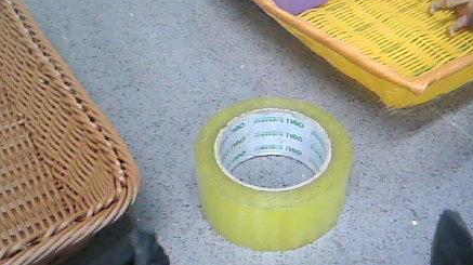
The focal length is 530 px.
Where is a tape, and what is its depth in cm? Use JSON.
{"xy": [259, 217], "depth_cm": 34.2}
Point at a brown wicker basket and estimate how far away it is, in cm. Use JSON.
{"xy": [52, 174], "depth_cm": 38.3}
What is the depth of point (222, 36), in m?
0.543
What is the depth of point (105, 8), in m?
0.567
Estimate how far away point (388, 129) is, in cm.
46.2
